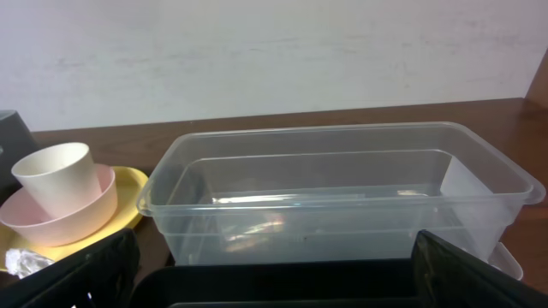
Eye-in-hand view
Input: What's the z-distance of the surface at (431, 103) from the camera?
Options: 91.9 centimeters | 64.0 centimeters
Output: 64.0 centimeters
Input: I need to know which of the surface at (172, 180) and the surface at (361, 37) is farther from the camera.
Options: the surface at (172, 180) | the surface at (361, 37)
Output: the surface at (361, 37)
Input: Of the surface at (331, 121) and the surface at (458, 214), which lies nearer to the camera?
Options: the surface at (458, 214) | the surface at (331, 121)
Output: the surface at (458, 214)
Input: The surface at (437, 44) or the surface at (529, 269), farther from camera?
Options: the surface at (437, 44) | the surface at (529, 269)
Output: the surface at (437, 44)
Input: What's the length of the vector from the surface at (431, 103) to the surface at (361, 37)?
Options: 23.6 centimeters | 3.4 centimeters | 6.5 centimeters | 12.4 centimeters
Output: 23.6 centimeters
